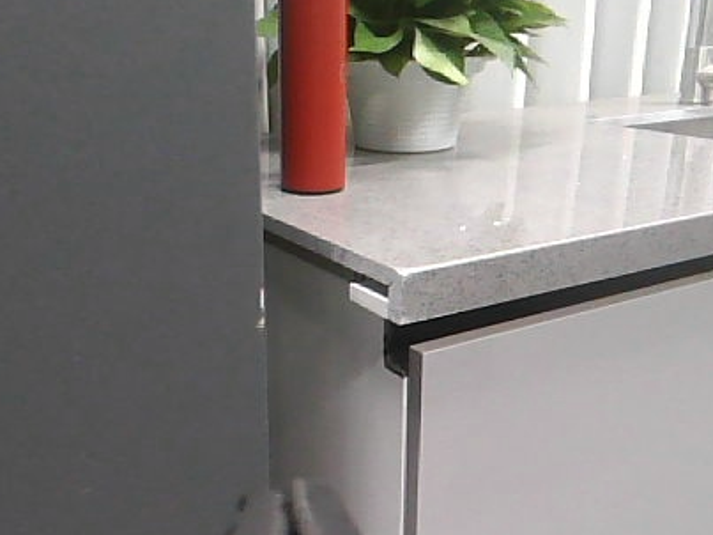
Q1. When you look at this photo, can you tell me which of the two, the spot at (705, 523) or the spot at (696, 236), is positioned farther away from the camera that took it?
A1. The spot at (705, 523)

Q2. Q: distance between the spot at (283, 162) and the spot at (558, 480) (mm)? Roughly is fine.
A2. 433 millimetres

Q3. Camera distance of the spot at (558, 480) (mm)? Roughly is fine.
A3. 858 millimetres

Q4. How far do you reckon the spot at (643, 519) is from the spot at (696, 236) (mm)? Roughly is fine.
A4. 317 millimetres

Q5. If I'm looking through this camera, how far away is the spot at (643, 519) (mm)? Roughly is fine.
A5. 960 millimetres

Q6. how far away is the spot at (682, 240) from the camera in this shot
Use mm. Roughly is fine.
A6. 856 millimetres

Q7. Camera distance of the spot at (521, 527) (mm)? Roughly is fine.
A7. 841 millimetres

